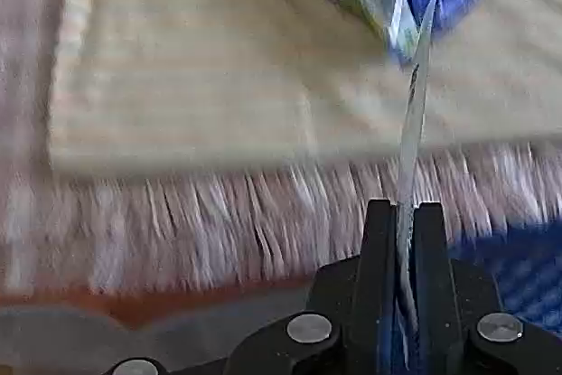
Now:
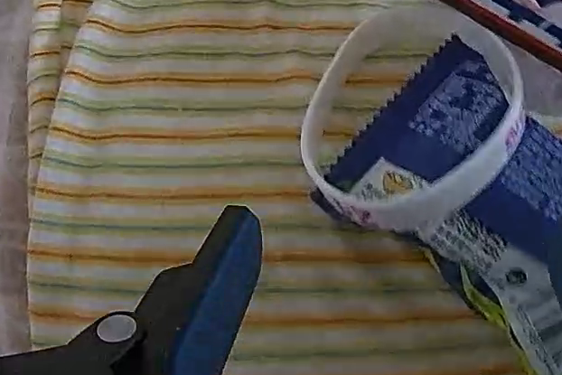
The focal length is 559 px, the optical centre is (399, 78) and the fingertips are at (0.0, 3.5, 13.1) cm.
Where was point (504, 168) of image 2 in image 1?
out of view
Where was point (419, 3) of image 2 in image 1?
out of view
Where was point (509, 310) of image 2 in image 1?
out of view
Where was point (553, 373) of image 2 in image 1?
[394, 31]
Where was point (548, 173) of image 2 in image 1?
out of view
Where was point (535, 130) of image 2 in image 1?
out of view
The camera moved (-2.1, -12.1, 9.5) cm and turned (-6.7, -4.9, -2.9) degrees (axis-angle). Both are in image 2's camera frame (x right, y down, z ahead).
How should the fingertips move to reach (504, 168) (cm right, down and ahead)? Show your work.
In image 1: out of view, so can't triangulate
Estimated depth ≈ 14.0 cm
Right of the camera = (x − centre x) × depth ÷ focal length = (504 − 399) × 14.0 ÷ 559 = 2.6 cm
Down from the camera = (y − centre y) × depth ÷ focal length = (168 − 78) × 14.0 ÷ 559 = 2.3 cm
From the fingertips = (right, down, depth) − fingertips = (2.6, 2.3, 14.0) − (0.0, 3.5, 13.1) = (2.6, -1.2, 0.9) cm
Between the fingers? maybe
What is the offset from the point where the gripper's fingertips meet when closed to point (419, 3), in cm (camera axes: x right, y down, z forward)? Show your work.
In image 1: out of view, so can't triangulate
Estimated depth ≈ 17.4 cm
Right of the camera = (x − centre x) × depth ÷ focal length = (419 − 399) × 17.4 ÷ 559 = 0.6 cm
Down from the camera = (y − centre y) × depth ÷ focal length = (3 − 78) × 17.4 ÷ 559 = -2.3 cm
From the fingertips = (right, down, depth) − fingertips = (0.6, -2.3, 17.4) − (0.0, 3.5, 13.1) = (0.6, -5.8, 4.3) cm
Between the fingers? no
